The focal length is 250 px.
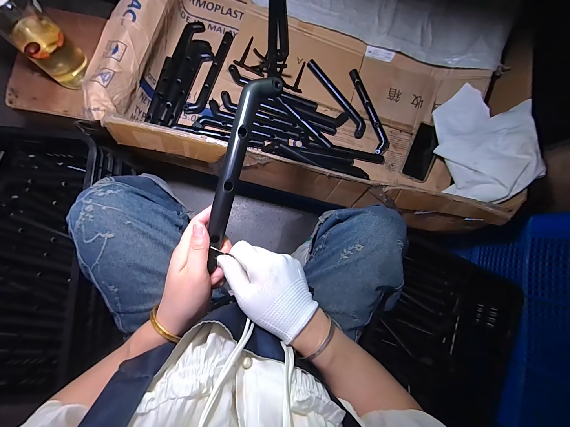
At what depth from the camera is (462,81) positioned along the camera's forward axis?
67.0 cm

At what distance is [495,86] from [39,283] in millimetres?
1252

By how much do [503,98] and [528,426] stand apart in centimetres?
80.3

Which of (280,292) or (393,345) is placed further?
(393,345)

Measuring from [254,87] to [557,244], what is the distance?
30.66 inches

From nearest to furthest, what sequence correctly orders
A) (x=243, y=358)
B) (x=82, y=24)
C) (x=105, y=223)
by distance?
(x=243, y=358) < (x=105, y=223) < (x=82, y=24)

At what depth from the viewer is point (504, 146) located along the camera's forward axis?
23.13 inches

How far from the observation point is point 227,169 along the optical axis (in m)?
0.30

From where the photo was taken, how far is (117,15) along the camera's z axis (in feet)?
1.70

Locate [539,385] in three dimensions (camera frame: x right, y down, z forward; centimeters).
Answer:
(58.8, 39.7, 57.5)

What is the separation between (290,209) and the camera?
2.934ft

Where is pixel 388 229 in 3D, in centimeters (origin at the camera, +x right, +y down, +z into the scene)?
(18.6, 2.8, 44.6)

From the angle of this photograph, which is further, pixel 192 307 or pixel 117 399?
pixel 192 307

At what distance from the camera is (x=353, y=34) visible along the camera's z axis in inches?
26.92

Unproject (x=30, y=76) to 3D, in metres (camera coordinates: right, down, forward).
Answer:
(-0.598, -0.322, 0.585)

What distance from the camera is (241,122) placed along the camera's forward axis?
29.5cm

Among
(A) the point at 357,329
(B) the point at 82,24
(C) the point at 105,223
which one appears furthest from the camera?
(B) the point at 82,24

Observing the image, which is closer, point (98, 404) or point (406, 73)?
point (98, 404)

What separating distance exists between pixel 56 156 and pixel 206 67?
1.512 ft

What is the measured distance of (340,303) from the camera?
1.512ft

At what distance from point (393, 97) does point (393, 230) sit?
458mm

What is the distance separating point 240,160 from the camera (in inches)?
11.91

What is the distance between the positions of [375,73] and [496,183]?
1.378ft
